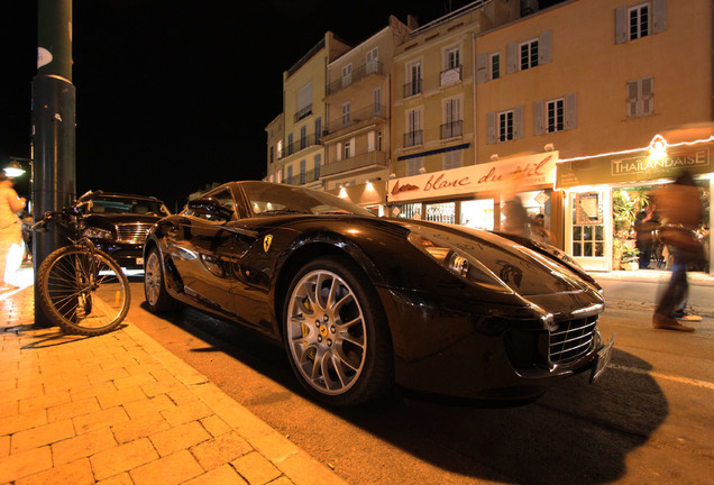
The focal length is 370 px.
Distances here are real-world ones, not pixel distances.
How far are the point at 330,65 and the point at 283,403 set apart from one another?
29.3m

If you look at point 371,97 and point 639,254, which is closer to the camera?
point 639,254

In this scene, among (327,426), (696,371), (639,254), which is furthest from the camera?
(639,254)

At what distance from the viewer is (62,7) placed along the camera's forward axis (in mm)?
3389

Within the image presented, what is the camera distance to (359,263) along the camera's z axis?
5.95ft

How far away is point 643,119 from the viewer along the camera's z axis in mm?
13211

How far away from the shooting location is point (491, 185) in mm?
13922

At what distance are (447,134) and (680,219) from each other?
53.5 ft

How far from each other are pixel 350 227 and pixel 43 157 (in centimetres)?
315

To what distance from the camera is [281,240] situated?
7.43ft

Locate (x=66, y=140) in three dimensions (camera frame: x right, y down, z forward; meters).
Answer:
(-2.67, -0.94, 3.44)

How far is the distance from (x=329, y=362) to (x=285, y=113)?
3457 centimetres

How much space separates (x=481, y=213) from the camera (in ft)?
51.3

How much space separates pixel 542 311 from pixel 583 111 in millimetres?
16013

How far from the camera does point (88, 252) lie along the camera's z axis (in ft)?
11.2

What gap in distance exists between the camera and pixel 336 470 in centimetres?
146

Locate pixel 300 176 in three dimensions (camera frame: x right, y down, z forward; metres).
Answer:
(-4.86, -5.63, 32.03)

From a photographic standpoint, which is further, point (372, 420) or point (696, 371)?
point (696, 371)

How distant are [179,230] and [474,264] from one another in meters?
2.92

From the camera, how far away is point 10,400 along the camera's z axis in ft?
6.34

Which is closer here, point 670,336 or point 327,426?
point 327,426

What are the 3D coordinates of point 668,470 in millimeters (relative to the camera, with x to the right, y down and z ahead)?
(1235, 906, 1481)

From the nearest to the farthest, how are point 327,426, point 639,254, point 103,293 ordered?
point 327,426
point 103,293
point 639,254
